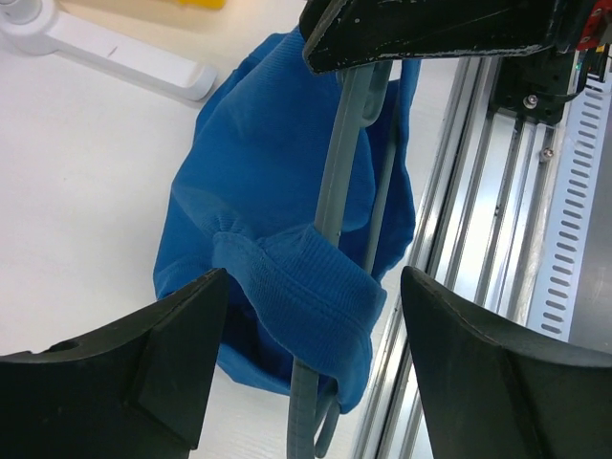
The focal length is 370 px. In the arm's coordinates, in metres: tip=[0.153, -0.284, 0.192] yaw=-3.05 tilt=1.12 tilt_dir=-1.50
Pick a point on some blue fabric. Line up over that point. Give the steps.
Blue fabric: at (304, 301)
Going straight down, the gripper lands at: (313, 278)
Gap right in the image ≈ -0.003 m
Gap up in the image ≈ -0.011 m
Image right, in the arm's axes = (cos(yaw), sin(yaw)) = (cos(-3.05), sin(-3.05)) = (-0.996, -0.091)
Image up, in the arm's axes = (-sin(yaw), cos(yaw)) = (0.091, -0.996)
Move = gap right * image right + gap up * image up = -0.003 * (-0.996, -0.091) + (-0.011) * (0.091, -0.996) = (0.002, 0.011) m
Target = tip + move = (0.153, -0.284) + (0.002, 0.011) = (0.155, -0.273) m
Length of the move = sqrt(0.002^2 + 0.011^2) = 0.011 m
Already lined up (within 0.02 m)? 0.011 < 0.02, so yes
